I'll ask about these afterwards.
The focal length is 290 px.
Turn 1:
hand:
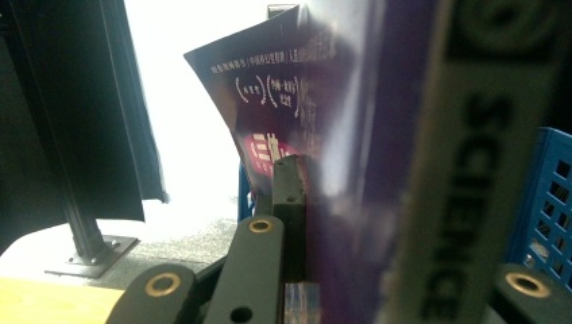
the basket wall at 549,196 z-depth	0.8 feet
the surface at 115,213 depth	4.8 feet
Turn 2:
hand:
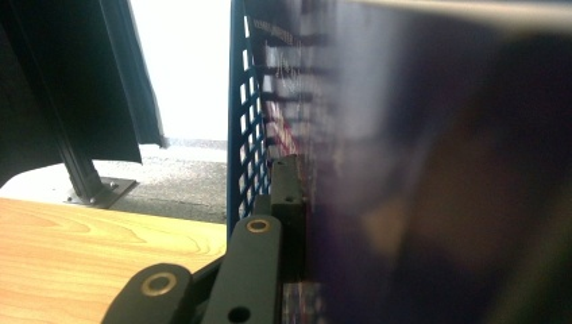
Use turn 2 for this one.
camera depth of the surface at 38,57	3.7 feet
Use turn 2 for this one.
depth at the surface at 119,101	4.3 feet
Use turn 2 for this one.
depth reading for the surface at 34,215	1.3 feet
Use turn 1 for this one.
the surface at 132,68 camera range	5.2 feet
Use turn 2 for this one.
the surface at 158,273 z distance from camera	0.2 feet
